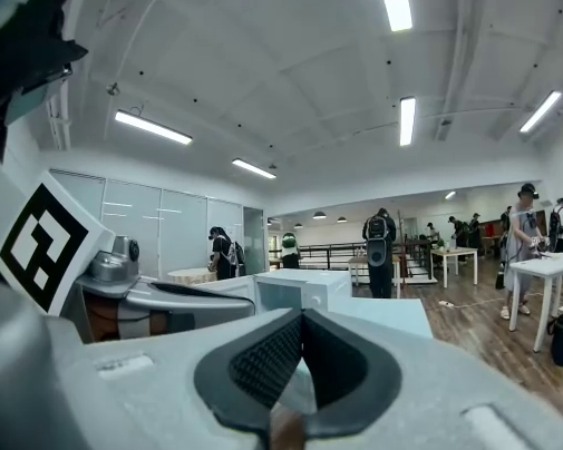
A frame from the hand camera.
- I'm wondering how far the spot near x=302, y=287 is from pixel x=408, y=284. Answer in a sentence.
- Pixel x=408, y=284 and the spot near x=302, y=287 are 3.88 m apart.
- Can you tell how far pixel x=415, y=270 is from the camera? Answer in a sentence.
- The camera sees pixel x=415, y=270 at a depth of 3.74 m.
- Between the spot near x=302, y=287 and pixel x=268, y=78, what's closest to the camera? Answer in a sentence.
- Of the spot near x=302, y=287 and pixel x=268, y=78, the one in front from the camera's view is the spot near x=302, y=287.
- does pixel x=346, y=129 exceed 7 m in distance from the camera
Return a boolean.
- false
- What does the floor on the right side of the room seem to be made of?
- The floor seems to be made of brown wood or wood-look planks.
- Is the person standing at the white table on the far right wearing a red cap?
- No, the cap is black.
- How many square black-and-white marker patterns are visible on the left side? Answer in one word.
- One
